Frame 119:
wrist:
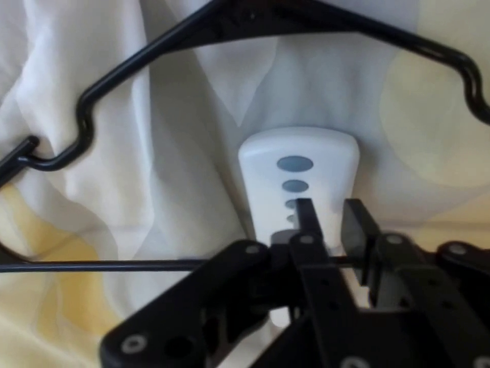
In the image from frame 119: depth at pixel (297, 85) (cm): 18.6
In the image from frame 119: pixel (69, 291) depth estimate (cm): 26.7
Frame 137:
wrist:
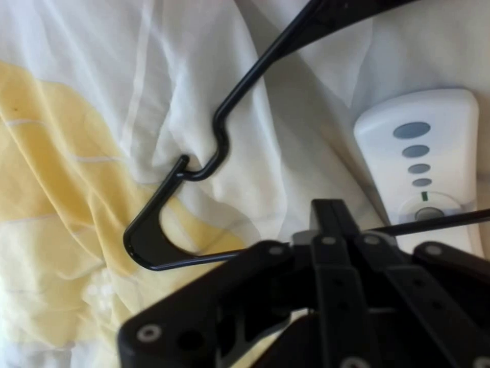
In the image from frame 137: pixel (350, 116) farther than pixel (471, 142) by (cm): 3.7
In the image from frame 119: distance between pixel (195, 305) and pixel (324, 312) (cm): 3.2
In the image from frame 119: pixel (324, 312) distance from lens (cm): 8.4
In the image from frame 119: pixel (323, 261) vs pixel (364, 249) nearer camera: pixel (323, 261)
